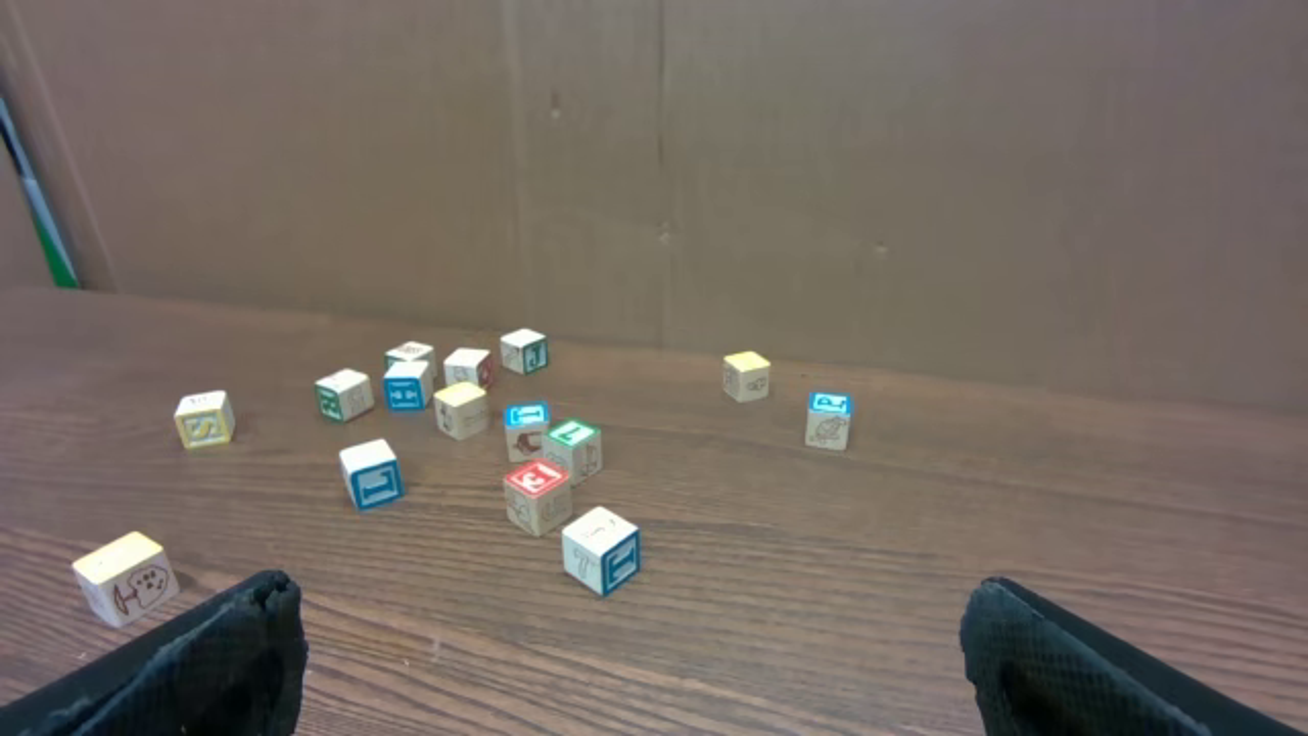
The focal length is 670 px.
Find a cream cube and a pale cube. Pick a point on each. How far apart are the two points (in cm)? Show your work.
Cream cube: pixel (207, 420), depth ≈ 49.0 cm
Pale cube: pixel (370, 467), depth ≈ 41.7 cm
Offset across the image ≈ 15.5 cm
Depth offset = 49.0 - 41.7 = 7.3 cm
Distance = sqrt(offset across the image^2 + depth offset^2) = sqrt(15.5^2 + 7.3^2) = 17.1 cm
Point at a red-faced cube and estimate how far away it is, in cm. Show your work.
Position in the image: (538, 489)
Edges: (533, 460), (543, 531)
Size in the image = sqrt((543 - 533)^2 + (531 - 460)^2) = 72 px
Real size ≈ 4.3 cm
Depth = focal length * real size / size in the image = 670 * 4.3 / 72 = 40.0 cm
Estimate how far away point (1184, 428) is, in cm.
50.5
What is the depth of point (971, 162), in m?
0.520
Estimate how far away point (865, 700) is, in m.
0.293
